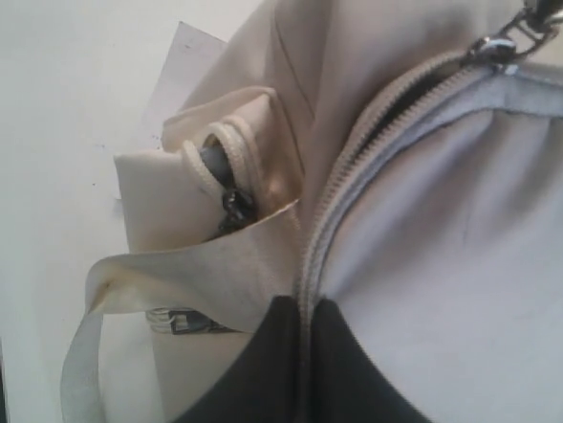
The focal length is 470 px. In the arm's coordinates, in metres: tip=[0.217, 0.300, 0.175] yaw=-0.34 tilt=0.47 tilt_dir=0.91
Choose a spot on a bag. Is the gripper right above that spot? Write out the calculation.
Bag: at (373, 157)
Where the gripper would land: (258, 288)
Gap right in the image ≈ 0.014 m
Gap up in the image ≈ 0.044 m
Image right, in the arm's axes = (cos(yaw), sin(yaw)) = (cos(-0.34), sin(-0.34)) = (0.943, -0.333)
Image up, in the arm's axes = (-sin(yaw), cos(yaw)) = (0.333, 0.943)
Move = gap right * image right + gap up * image up = 0.014 * (0.943, -0.333) + 0.044 * (0.333, 0.943) = (0.028, 0.037) m
New position = tip + move = (0.217, 0.300) + (0.028, 0.037) = (0.245, 0.337) m
Length of the move = sqrt(0.028^2 + 0.037^2) = 0.046 m
Lined up (within 0.02 m)? 0.046 >= 0.02, so no
